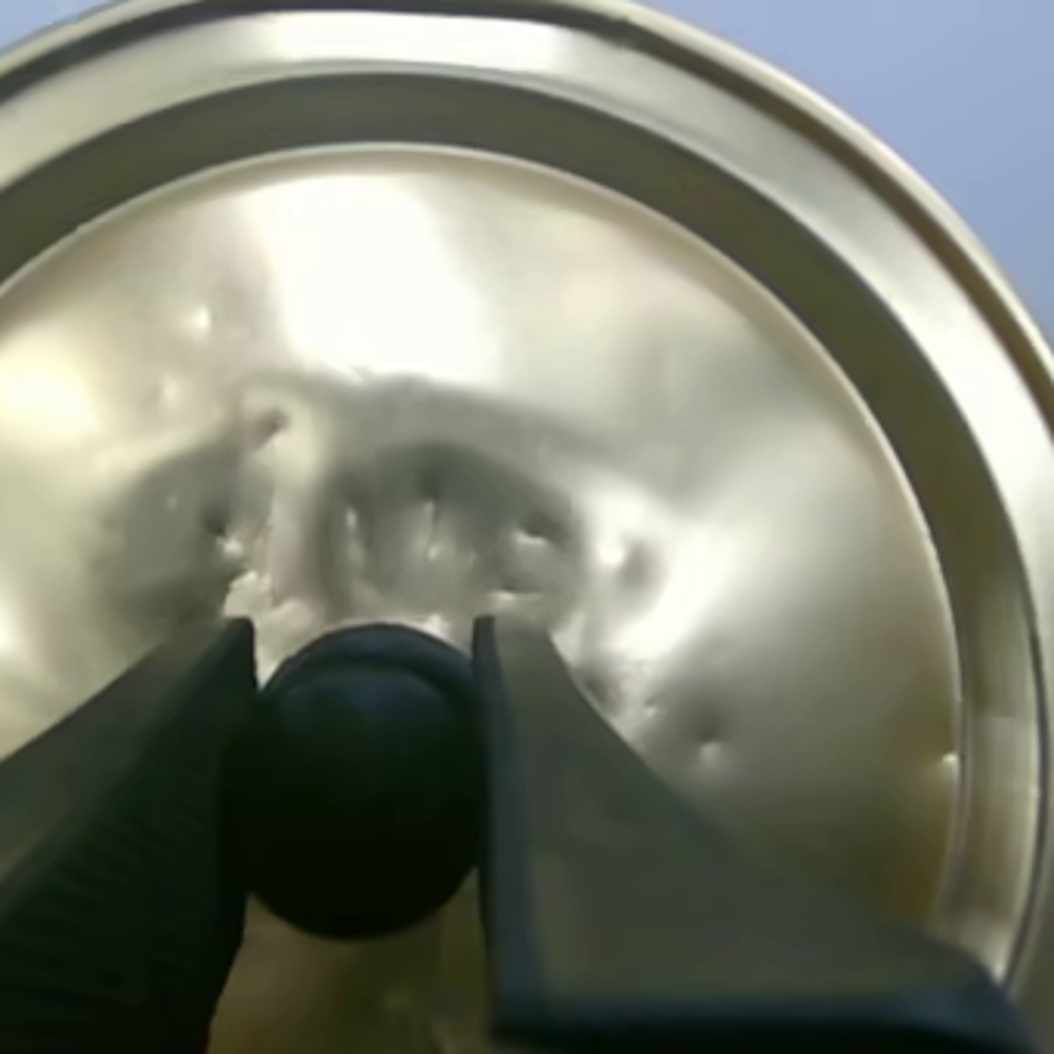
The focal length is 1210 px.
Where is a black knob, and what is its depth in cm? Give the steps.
Pixel: (363, 758)
Endpoints: (358, 629), (358, 938)
Size in pixels = 938 − 629 = 309 px
True size ≈ 2.9 cm
Depth = focal length × true size / size in pixels = 1210 × 2.9 / 309 = 11.4 cm
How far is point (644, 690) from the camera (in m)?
0.144
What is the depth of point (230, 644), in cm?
11.8
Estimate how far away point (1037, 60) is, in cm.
48.9
